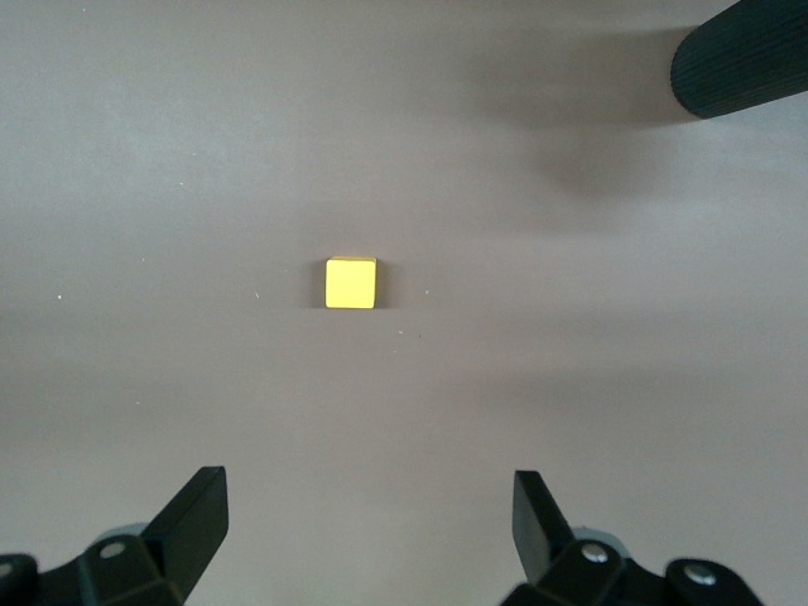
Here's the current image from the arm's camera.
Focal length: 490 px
Centering the tool tip on the yellow block calls for a sideways translation of 4.6 cm left.
The fingertips would draw even with the yellow block after a forward move of 34.9 cm.
